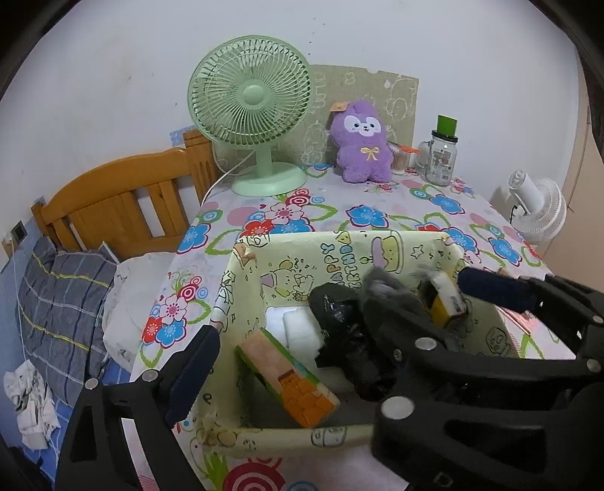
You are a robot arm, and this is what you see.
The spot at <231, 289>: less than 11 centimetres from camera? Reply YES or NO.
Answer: NO
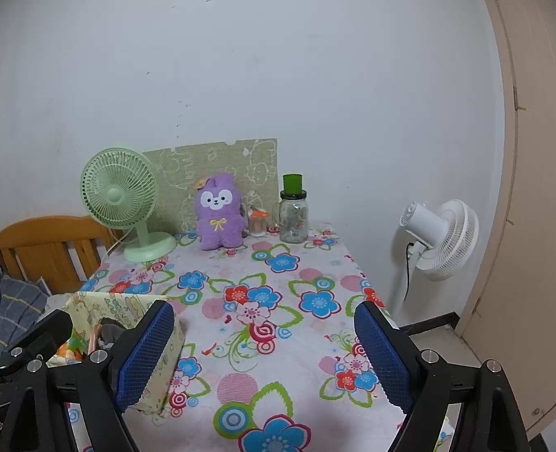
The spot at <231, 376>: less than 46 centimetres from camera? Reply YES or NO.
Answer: YES
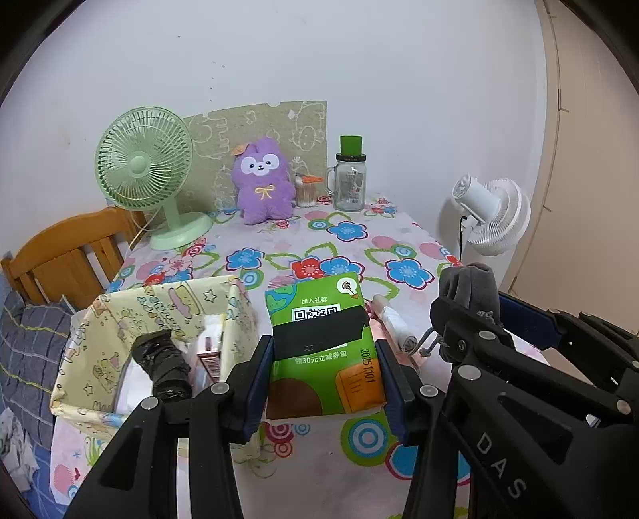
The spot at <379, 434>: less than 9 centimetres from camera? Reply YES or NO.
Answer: NO
